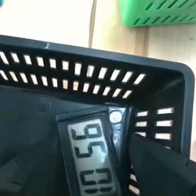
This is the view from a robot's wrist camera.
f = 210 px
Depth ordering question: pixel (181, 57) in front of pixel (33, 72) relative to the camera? Nope
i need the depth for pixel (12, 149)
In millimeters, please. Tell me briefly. Depth: 134 mm.
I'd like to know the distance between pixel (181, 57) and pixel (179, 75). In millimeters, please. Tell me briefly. Roughly 67 mm in a straight line.
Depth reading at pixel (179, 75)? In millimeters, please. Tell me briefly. Roughly 105 mm from the viewpoint.
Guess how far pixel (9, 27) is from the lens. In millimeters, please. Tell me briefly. Roughly 150 mm from the viewpoint.
